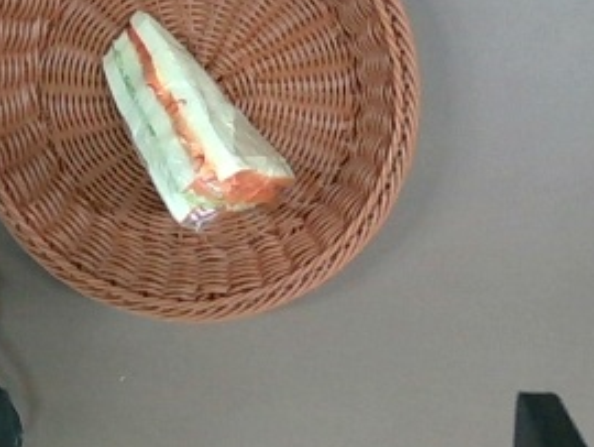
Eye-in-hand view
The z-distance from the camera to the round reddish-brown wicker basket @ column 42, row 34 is 570 mm.
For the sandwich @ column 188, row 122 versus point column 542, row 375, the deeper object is point column 542, row 375.
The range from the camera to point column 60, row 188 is 592 mm.
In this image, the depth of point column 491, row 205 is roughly 607 mm.
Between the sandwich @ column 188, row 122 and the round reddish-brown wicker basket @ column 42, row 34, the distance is 146 mm.
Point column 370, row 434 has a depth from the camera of 655 mm.
